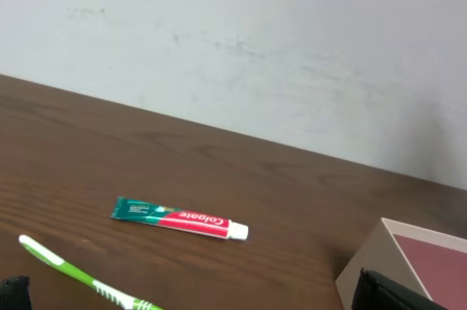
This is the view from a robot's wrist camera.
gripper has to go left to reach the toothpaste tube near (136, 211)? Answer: yes
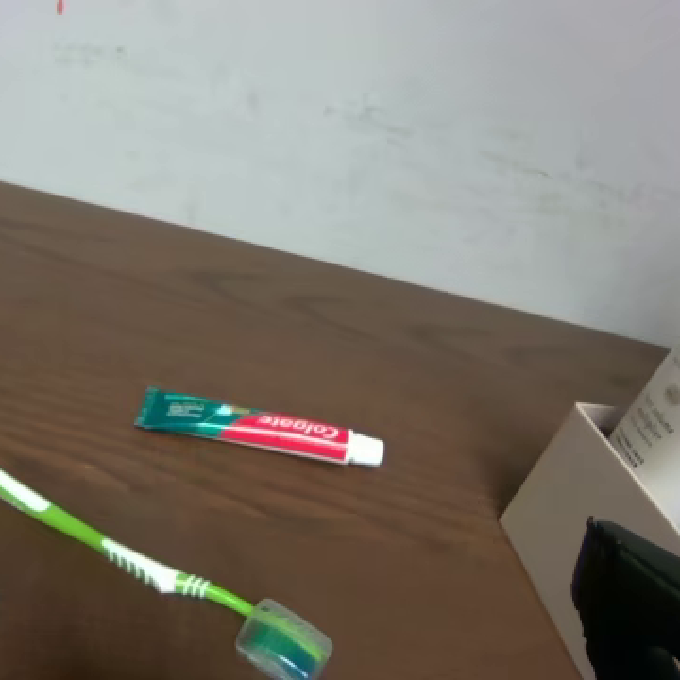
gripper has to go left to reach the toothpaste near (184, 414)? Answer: yes
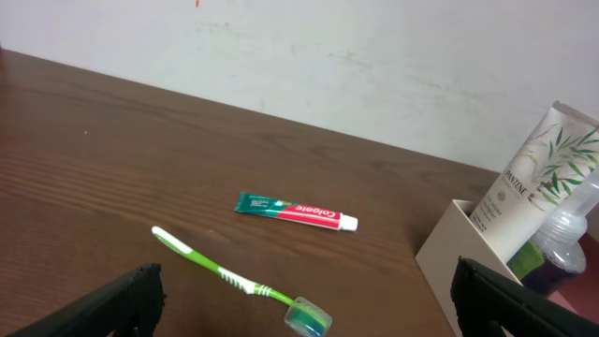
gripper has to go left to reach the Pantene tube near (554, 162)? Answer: no
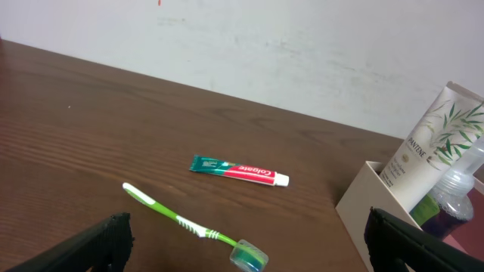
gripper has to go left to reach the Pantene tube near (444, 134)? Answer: no
